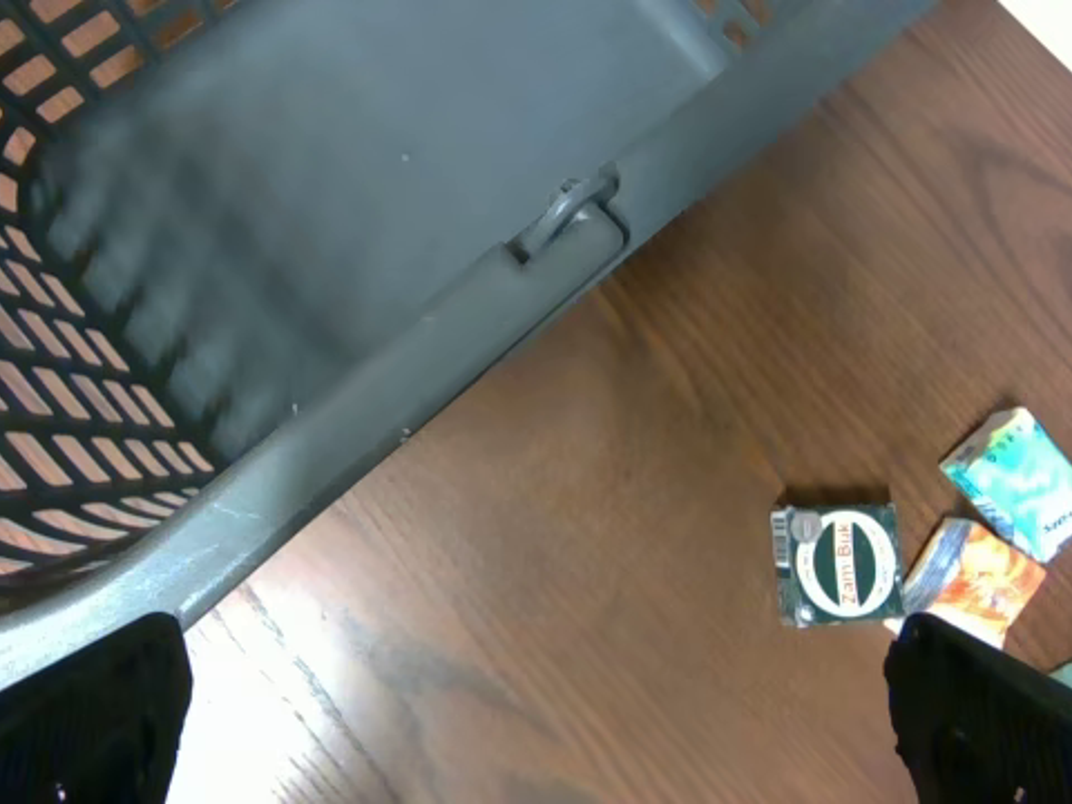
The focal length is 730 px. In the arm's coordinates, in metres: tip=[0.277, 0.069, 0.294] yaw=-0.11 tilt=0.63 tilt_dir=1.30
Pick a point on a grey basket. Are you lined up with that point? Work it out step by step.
Grey basket: pixel (374, 249)
Spot straight below the gripper: (462, 560)
Error right in the picture ≈ -0.050 m
Error up in the picture ≈ 0.159 m
Picture right, in the arm's axes = (cos(yaw), sin(yaw)) = (cos(-0.11), sin(-0.11)) = (0.994, -0.110)
Picture up, in the arm's axes = (-sin(yaw), cos(yaw)) = (0.110, 0.994)
Move = error right * picture right + error up * picture up = -0.050 * (0.994, -0.110) + 0.159 * (0.110, 0.994) = (-0.032, 0.164) m
New position = tip + move = (0.277, 0.069) + (-0.032, 0.164) = (0.245, 0.233) m
Length of the move = sqrt((-0.032)^2 + 0.164^2) = 0.167 m
Lined up (within 0.02 m)? 0.167 >= 0.02, so no
